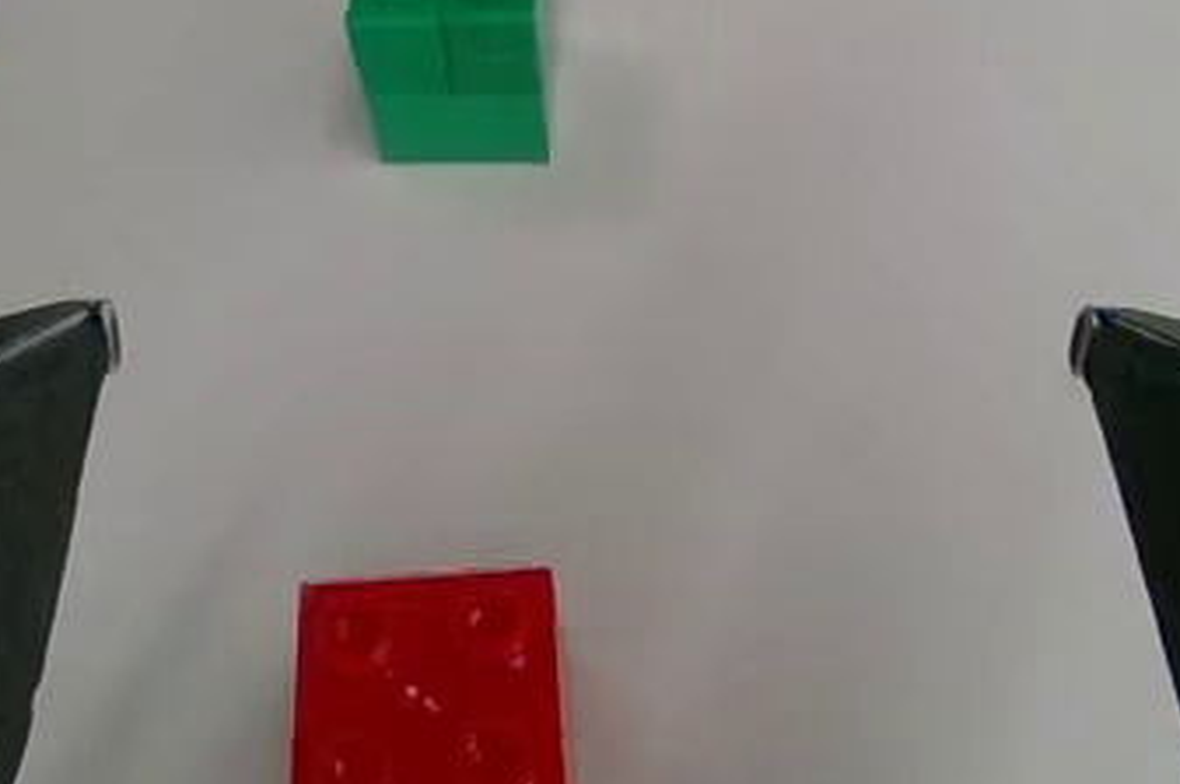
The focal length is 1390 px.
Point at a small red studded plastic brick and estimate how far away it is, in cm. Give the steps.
Location: (428, 722)
Endpoints: (296, 747), (561, 730)
Size in the image = sqrt((561 - 296)^2 + (747 - 730)^2) = 266 px
True size: about 2.9 cm
Depth = focal length * true size / size in the image = 1390 * 2.9 / 266 = 15.2 cm
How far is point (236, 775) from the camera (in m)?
0.18
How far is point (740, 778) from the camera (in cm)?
17.5
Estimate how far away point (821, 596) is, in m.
0.19
